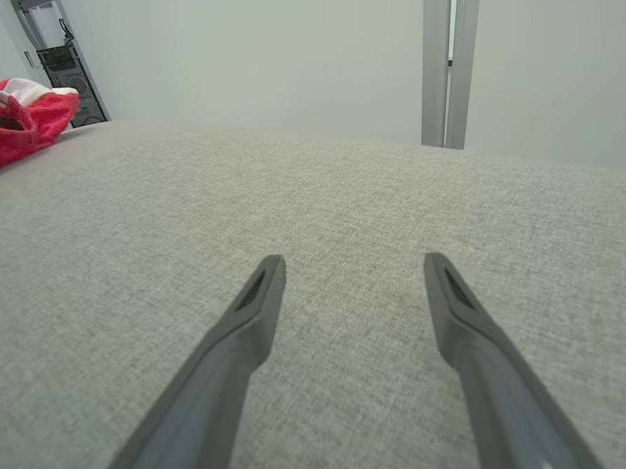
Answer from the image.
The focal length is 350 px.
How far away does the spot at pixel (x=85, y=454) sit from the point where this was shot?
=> 3.8 inches
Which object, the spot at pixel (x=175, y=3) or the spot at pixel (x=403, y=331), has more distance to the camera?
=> The spot at pixel (x=175, y=3)
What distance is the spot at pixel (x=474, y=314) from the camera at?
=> 3.2 inches
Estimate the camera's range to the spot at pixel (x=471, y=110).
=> 20.7 inches
